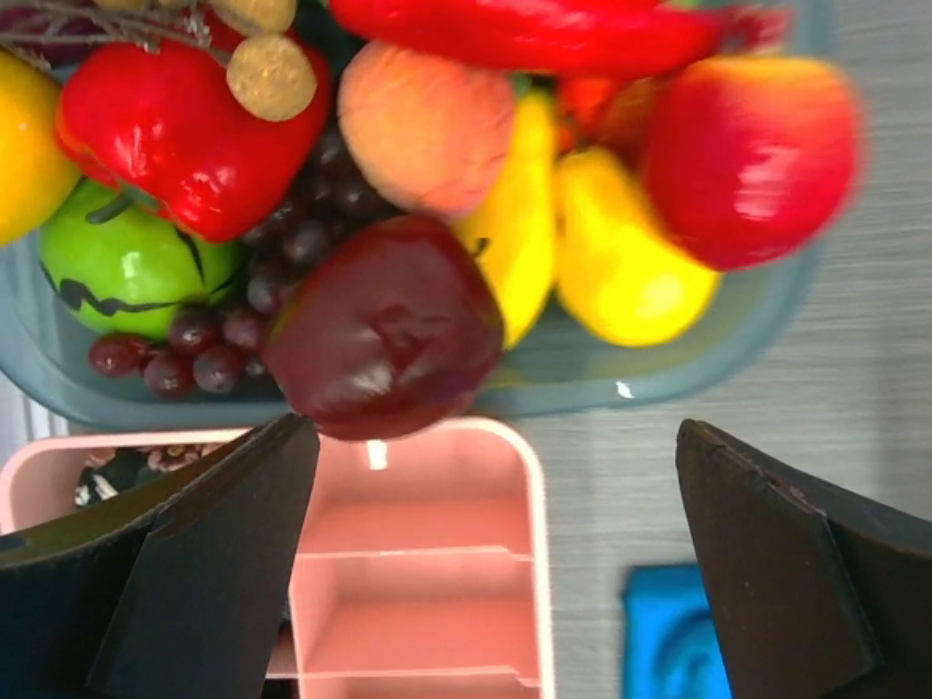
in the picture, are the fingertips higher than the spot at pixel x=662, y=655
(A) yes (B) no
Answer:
(A)
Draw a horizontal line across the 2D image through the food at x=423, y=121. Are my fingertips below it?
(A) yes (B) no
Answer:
(A)
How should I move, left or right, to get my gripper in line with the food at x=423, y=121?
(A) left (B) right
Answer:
(A)
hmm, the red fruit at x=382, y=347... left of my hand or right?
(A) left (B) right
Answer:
(A)
